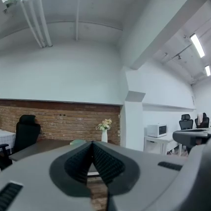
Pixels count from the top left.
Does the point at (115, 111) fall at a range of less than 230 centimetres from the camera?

Yep.

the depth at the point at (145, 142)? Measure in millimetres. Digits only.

1531

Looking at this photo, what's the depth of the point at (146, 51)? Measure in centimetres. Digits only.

99.8

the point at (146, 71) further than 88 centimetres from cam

Yep.

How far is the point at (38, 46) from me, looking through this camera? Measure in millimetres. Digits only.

1060

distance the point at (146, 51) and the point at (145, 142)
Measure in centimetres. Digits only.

176.9

